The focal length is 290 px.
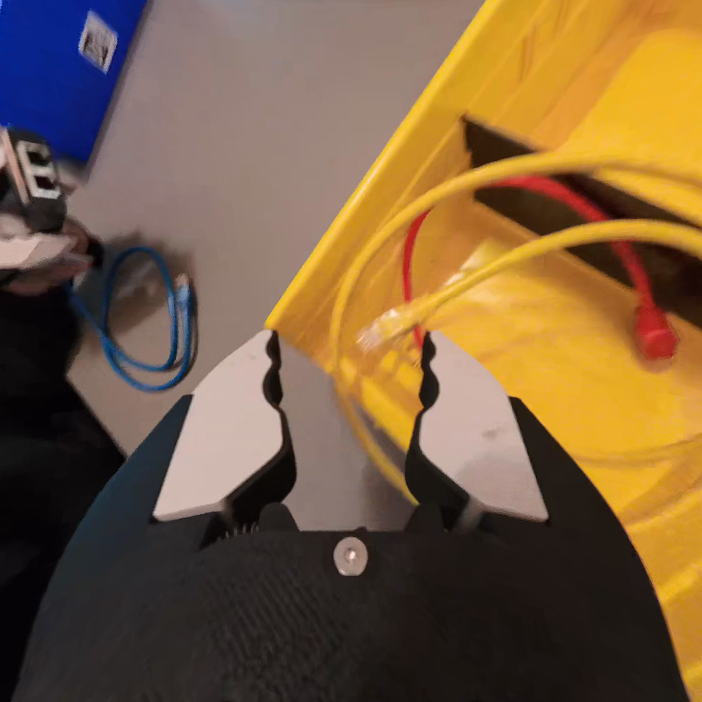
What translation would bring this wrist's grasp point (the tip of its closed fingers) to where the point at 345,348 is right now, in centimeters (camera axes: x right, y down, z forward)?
(-0.4, 0.6, 5.1)

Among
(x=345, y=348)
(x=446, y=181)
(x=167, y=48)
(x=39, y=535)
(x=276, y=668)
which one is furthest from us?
(x=167, y=48)

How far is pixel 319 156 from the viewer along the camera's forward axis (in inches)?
10.25

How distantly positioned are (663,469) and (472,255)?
16.3cm

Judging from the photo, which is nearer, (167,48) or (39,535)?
(39,535)

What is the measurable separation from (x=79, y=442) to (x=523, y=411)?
1.603ft

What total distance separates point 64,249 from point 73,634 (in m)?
0.316

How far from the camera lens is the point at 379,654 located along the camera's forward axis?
4.0 centimetres

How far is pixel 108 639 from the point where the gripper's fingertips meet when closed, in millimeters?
119

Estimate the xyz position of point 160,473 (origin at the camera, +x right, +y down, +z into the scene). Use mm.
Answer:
(-43, 28, 67)

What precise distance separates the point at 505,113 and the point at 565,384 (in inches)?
6.17

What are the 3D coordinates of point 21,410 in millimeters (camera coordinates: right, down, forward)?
(-446, 80, 399)

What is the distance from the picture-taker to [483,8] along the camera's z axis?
113mm

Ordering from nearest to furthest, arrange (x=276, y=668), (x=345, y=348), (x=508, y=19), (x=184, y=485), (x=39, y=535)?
(x=276, y=668), (x=184, y=485), (x=508, y=19), (x=345, y=348), (x=39, y=535)

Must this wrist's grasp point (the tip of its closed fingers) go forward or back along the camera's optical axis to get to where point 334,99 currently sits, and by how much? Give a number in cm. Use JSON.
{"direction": "forward", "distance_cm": 11.2}

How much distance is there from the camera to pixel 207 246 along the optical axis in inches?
12.17

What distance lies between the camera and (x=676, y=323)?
0.161 m

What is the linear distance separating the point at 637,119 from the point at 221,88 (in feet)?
1.192

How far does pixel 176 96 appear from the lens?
0.338 m

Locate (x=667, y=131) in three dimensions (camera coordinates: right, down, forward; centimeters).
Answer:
(18.0, -12.5, 16.8)

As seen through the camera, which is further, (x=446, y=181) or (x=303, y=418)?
(x=303, y=418)

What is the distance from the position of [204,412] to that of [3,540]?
1.268ft

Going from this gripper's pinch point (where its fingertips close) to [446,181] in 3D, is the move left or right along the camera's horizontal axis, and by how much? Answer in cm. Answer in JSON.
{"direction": "right", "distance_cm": 5.2}

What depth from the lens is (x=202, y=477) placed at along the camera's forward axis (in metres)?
0.066

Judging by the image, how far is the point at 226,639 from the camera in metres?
0.041

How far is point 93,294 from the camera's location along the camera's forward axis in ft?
1.271

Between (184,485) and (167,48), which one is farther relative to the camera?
(167,48)
